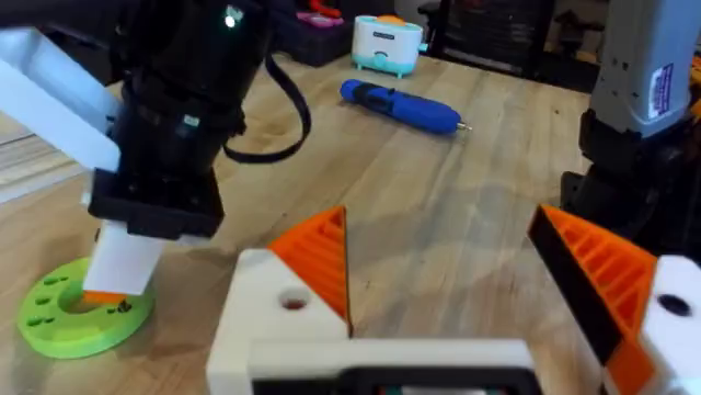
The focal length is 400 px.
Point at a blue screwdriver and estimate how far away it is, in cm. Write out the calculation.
Position in the image: (427, 114)
Opposite edges: (341, 86), (468, 128)
Apparent span = sqrt((468 - 341)**2 + (128 - 86)**2) = 134 px
Physical span ~ 21.9 cm
Depth = focal length * physical span / apparent span = 400 * 21.9 / 134 = 65.4 cm
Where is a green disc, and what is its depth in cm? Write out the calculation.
Position in the image: (67, 335)
Opposite edges: (30, 290), (129, 335)
Apparent span = sqrt((129 - 30)**2 + (335 - 290)**2) = 109 px
Physical span ~ 8.4 cm
Depth = focal length * physical span / apparent span = 400 * 8.4 / 109 = 30.8 cm
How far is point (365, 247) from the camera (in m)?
0.407
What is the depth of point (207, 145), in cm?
21.4
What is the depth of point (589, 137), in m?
0.396
